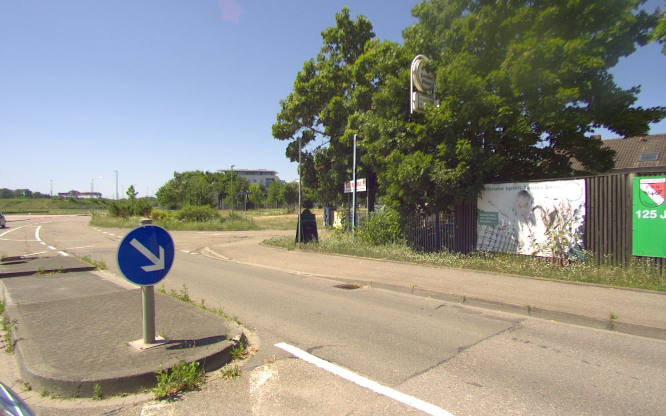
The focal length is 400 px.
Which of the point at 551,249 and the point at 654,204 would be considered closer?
the point at 654,204

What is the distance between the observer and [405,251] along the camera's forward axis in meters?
13.3

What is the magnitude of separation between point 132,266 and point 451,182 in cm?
909

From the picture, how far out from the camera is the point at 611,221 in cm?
813

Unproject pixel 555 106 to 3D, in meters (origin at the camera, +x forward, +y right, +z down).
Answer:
(8.75, 4.84, -2.15)

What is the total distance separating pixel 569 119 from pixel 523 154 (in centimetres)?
189

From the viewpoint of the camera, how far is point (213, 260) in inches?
521

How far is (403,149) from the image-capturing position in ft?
36.0

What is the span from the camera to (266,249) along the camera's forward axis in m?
15.1

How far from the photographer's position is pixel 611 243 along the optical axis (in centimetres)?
813

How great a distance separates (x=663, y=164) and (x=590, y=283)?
30534 millimetres

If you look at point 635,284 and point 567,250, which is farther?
point 567,250

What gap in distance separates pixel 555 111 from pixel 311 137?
14280mm

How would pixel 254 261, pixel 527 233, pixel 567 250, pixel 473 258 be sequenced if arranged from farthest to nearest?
pixel 254 261
pixel 473 258
pixel 527 233
pixel 567 250

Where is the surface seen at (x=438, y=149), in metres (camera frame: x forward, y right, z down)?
(11.30, 2.95, -1.58)

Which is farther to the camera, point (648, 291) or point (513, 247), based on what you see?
point (513, 247)

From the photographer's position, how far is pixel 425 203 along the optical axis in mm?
11822

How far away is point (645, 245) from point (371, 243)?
7.66m

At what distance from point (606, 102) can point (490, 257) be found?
6063 millimetres

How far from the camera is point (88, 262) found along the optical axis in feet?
40.7

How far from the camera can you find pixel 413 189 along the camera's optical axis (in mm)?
10638

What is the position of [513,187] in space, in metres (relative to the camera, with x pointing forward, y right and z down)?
(9.71, 4.35, -0.47)

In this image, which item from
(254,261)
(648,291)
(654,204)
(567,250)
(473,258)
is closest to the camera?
(648,291)
